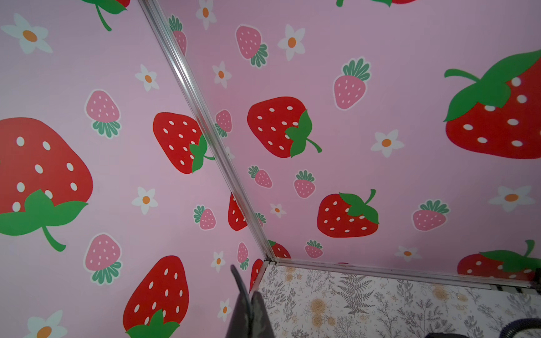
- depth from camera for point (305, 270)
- 745 millimetres
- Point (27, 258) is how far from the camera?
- 308 millimetres
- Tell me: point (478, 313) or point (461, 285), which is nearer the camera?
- Point (478, 313)
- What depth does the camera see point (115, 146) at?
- 452 millimetres
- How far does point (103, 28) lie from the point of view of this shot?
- 469 millimetres
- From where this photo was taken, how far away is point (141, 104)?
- 520 millimetres
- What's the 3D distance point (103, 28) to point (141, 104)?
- 166 millimetres
